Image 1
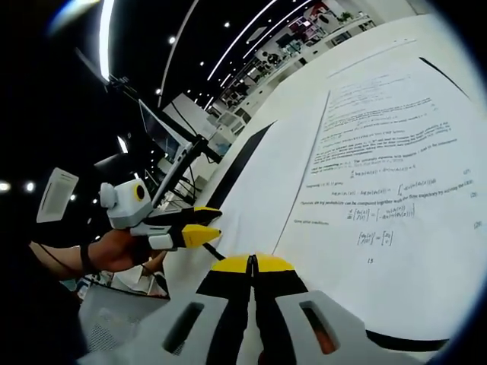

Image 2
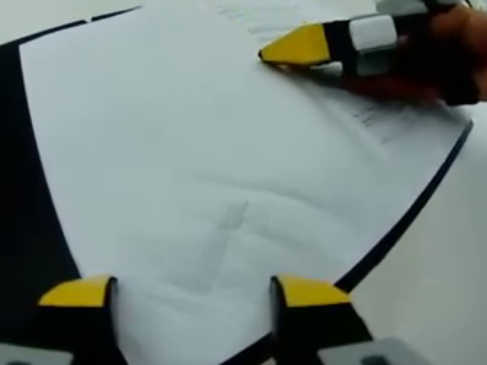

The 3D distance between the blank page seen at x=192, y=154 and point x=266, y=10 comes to 23.1 centimetres.
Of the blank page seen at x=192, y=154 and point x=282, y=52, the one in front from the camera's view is the blank page seen at x=192, y=154.
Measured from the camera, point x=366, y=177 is 18.2 centimetres away.
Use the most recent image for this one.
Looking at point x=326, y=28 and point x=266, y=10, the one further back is point x=266, y=10.
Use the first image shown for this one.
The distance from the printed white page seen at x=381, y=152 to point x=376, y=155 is 0.5 centimetres.
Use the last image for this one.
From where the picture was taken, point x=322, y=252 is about 14.9 centimetres away.
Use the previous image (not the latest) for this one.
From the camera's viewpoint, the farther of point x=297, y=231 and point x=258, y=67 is point x=258, y=67.
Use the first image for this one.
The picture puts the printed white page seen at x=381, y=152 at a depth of 8.7 centimetres.
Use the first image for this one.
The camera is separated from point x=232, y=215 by 22.5 centimetres.
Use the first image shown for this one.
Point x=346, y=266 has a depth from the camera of 6.7 centimetres.
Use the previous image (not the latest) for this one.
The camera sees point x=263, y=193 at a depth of 19.3 centimetres.
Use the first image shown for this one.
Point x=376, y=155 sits 9.0 centimetres from the camera.
